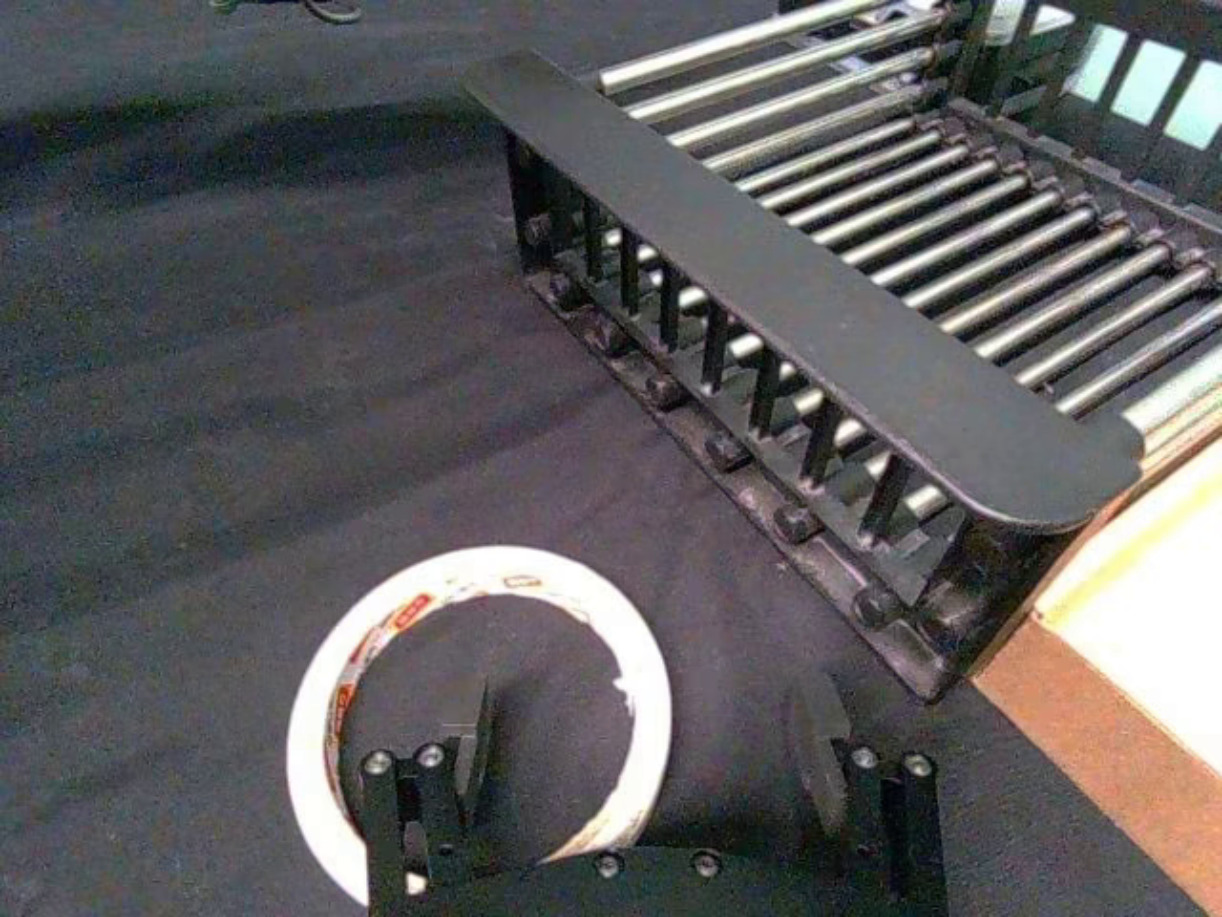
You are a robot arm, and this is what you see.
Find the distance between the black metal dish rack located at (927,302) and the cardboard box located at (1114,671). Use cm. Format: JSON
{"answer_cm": 14.0}
